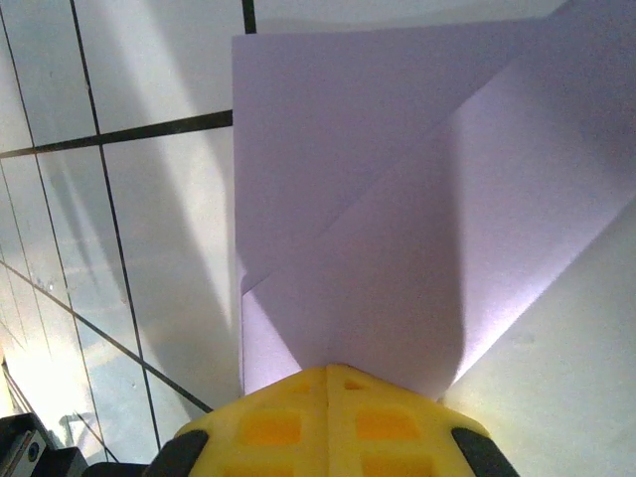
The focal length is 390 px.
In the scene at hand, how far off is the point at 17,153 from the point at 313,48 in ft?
0.853

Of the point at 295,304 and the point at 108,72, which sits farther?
the point at 108,72

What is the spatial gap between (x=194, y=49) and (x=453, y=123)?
0.074 m

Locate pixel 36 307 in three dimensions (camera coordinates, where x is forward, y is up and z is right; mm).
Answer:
(322, -54, -234)

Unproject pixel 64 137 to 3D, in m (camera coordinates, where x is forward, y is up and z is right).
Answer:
(0.184, 0.050, -0.120)

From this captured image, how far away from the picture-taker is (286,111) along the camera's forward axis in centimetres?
8.4

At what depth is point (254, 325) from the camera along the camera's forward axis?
0.109m

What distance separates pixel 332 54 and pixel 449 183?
0.109ft

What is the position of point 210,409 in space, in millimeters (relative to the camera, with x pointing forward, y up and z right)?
(144, -61, -40)

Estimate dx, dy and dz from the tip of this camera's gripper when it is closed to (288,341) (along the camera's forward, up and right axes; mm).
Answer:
(7, 9, -9)

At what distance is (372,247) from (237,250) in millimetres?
46

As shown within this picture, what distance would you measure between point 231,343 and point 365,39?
0.093m

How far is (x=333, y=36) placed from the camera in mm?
72

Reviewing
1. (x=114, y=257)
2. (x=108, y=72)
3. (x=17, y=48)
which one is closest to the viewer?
(x=108, y=72)

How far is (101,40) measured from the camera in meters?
0.135

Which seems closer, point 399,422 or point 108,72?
point 399,422

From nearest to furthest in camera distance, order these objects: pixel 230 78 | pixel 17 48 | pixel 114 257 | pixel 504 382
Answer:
pixel 504 382, pixel 230 78, pixel 114 257, pixel 17 48

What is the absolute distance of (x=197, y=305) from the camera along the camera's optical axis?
0.132m

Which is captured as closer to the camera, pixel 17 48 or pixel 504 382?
pixel 504 382

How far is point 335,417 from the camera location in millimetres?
66

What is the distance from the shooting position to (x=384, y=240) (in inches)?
2.90

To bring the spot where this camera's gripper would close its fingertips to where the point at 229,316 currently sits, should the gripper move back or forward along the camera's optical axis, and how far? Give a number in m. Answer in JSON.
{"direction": "forward", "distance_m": 0.026}

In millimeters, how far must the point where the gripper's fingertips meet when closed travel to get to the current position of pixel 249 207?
48

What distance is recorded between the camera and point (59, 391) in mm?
337

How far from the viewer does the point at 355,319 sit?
3.27 inches

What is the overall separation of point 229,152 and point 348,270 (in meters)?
0.046

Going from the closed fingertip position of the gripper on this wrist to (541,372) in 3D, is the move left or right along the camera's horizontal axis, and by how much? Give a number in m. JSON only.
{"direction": "right", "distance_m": 0.033}
